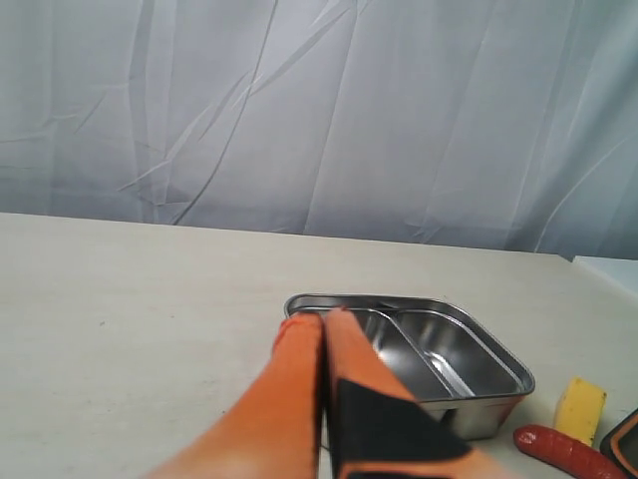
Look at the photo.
(1) Is more or less of the cheese found on the photo's right half than on its left half?
Solution: more
(2) Suppose the cheese moved straight down the image without any sideways drift. Would it end up in the left half of the frame?
Solution: no
